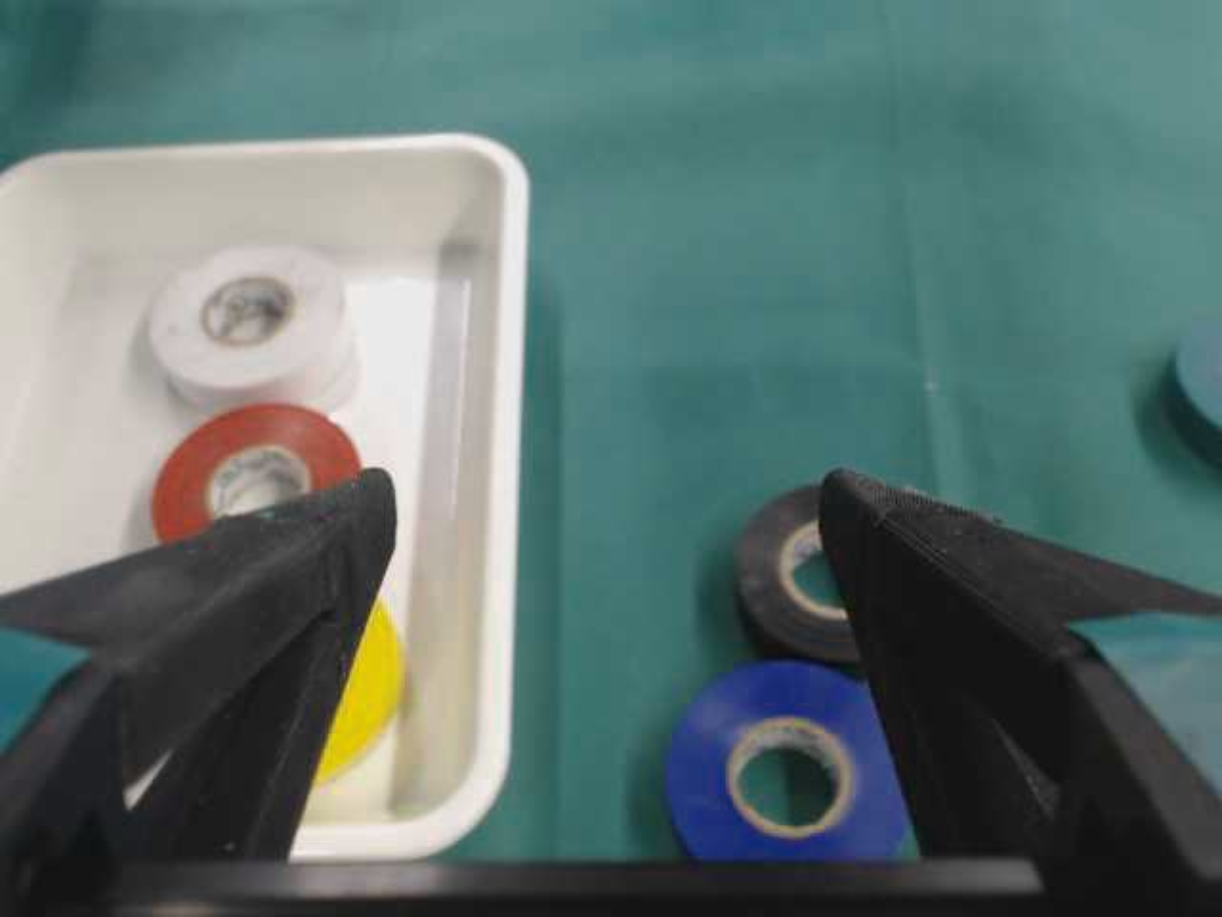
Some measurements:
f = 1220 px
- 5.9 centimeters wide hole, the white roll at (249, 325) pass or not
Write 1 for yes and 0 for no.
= 0
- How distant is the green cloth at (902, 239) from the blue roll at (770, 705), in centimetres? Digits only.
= 22.9
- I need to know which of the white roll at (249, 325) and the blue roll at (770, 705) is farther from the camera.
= white roll
